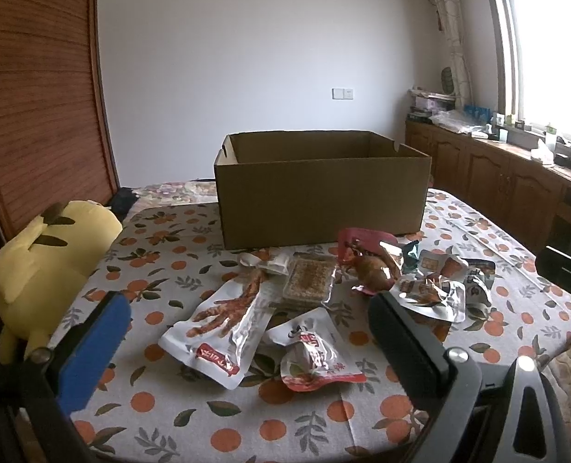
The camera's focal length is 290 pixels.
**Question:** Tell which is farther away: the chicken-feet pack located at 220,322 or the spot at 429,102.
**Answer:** the spot at 429,102

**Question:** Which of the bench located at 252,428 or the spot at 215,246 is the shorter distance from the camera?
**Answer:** the bench located at 252,428

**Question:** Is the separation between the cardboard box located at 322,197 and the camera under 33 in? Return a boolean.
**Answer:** true

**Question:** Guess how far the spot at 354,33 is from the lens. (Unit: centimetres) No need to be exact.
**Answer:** around 179 cm

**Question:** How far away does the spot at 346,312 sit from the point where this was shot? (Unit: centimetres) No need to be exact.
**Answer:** around 29 cm

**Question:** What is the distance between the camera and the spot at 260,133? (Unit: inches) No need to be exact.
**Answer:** around 21 in

